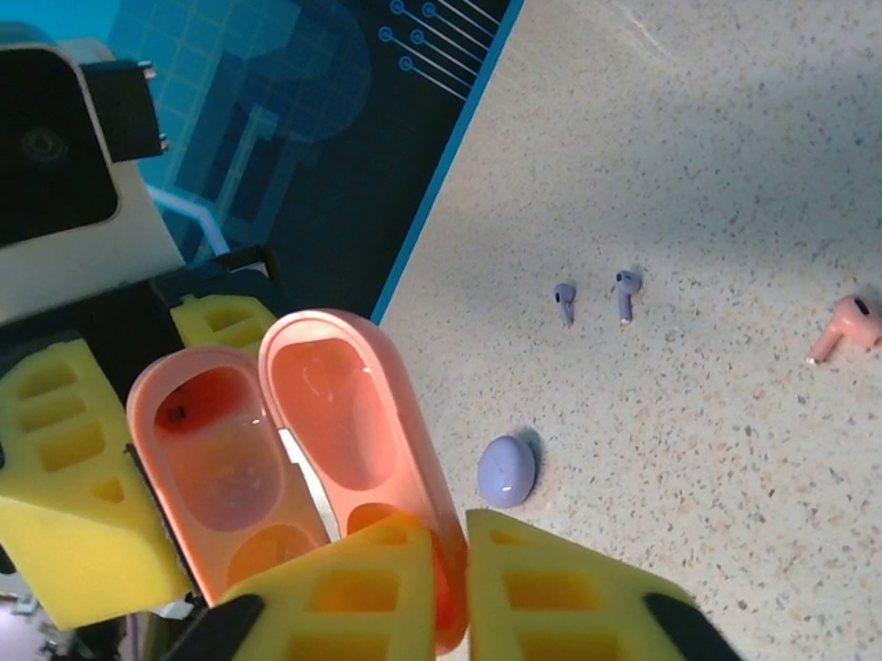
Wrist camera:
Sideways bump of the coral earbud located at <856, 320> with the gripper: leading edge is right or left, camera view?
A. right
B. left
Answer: A
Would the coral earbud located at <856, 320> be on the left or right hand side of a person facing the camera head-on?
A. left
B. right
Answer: A
